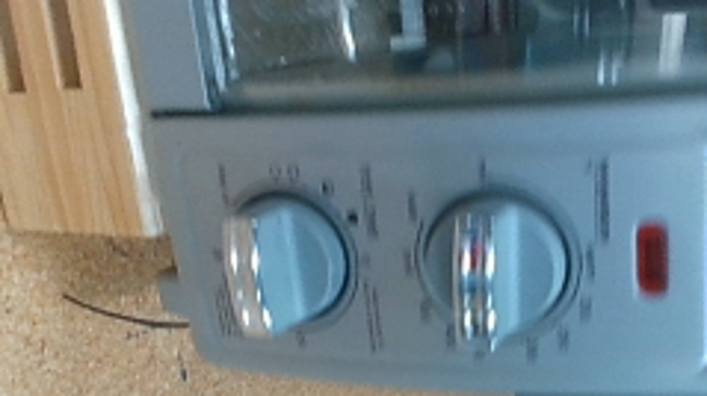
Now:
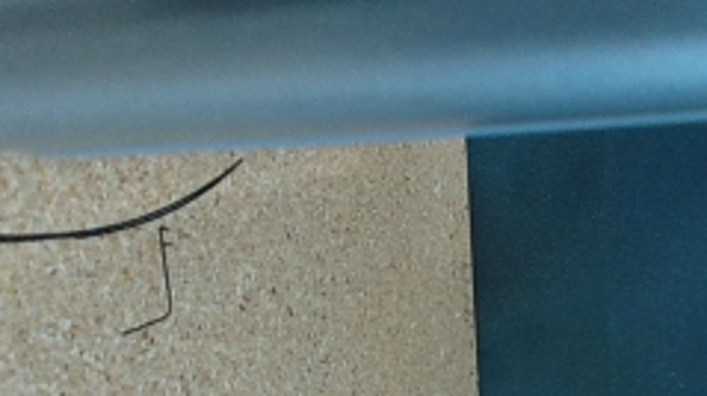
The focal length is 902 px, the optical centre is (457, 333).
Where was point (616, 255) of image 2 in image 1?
hidden
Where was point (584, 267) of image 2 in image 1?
hidden
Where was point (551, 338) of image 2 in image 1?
hidden
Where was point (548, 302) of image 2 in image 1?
hidden
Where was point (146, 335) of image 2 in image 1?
hidden
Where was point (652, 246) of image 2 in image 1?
hidden
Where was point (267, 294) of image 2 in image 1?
hidden
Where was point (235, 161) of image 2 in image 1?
hidden
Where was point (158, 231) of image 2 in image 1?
hidden
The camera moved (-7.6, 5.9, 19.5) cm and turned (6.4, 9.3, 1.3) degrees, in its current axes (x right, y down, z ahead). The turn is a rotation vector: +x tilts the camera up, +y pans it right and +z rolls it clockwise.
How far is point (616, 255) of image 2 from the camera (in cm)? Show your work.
Match in image 1: hidden, so can't triangulate
Depth ~ 41.7 cm
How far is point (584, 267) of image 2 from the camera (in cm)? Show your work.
Match in image 1: hidden, so can't triangulate
Depth ~ 42.4 cm
